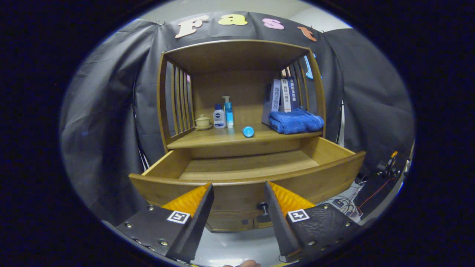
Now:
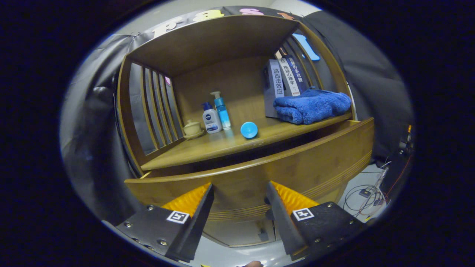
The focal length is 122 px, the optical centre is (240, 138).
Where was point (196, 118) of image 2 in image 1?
[206, 114]
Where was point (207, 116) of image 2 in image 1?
[217, 115]
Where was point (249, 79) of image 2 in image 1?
[255, 89]
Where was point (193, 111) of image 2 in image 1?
[204, 107]
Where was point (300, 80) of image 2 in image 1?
[294, 99]
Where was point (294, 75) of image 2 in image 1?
[290, 95]
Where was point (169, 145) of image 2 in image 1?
[184, 132]
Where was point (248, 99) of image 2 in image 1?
[250, 106]
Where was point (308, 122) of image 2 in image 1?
[286, 133]
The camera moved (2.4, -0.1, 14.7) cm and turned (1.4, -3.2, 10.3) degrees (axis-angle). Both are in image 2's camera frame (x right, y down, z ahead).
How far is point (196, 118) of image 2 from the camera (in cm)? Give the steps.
In image 1: (206, 114)
Lens distortion: too large to triangulate
Estimated depth ≈ 54.4 cm
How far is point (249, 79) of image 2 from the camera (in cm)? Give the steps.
In image 1: (255, 89)
Lens distortion: too large to triangulate
Estimated depth ≈ 51.1 cm
